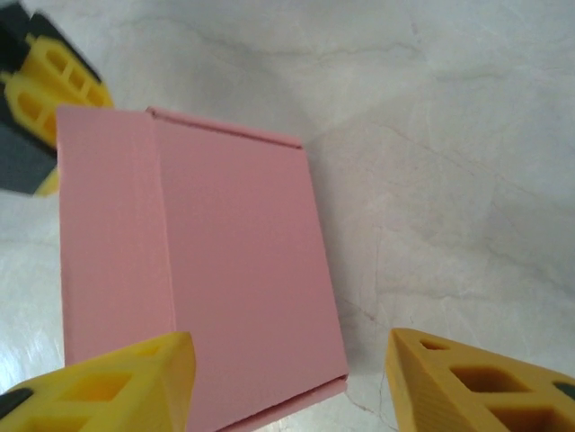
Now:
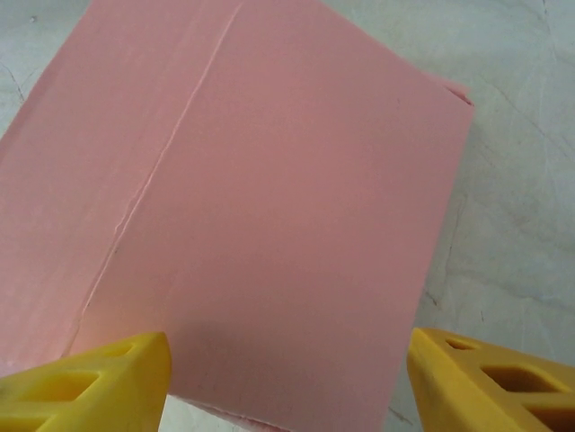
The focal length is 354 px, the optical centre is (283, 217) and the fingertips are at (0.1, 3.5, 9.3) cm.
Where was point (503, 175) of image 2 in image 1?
[408, 200]
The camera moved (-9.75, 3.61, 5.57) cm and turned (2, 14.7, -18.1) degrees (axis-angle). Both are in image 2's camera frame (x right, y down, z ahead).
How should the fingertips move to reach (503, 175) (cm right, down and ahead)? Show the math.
Same point in image 1: (408, 200)
Lens distortion: small
Without the rotation = (408, 200) rotated by (-2, -14.7, 18.1) degrees = (311, 237)
Shift in x = 311 - 503 = -192 px
Pixels from centre = 311 - 283 = 28 px
Depth = (focal length * move right - pixels from centre * move ahead) / shift = (354 * (-9.75) - 28 * 5.57) / (-192) = (-3451.5 - 155.96) / (-192) = -3607.46 / (-192) = 18.8 cm
Right of the camera = (x - centre x) * depth / focal length = (503 - 283) * 18.8 / 354 = 11.7 cm
Down from the camera = (y - centre y) * depth / focal length = (175 - 217) * 18.8 / 354 = -2.2 cm
Offset = (right, down, depth) - fingertips = (11.7, -2.2, 18.8) - (0.1, 3.5, 9.3) = (11.6, -5.7, 9.5) cm
If I closed now, would that point be between the fingertips? no
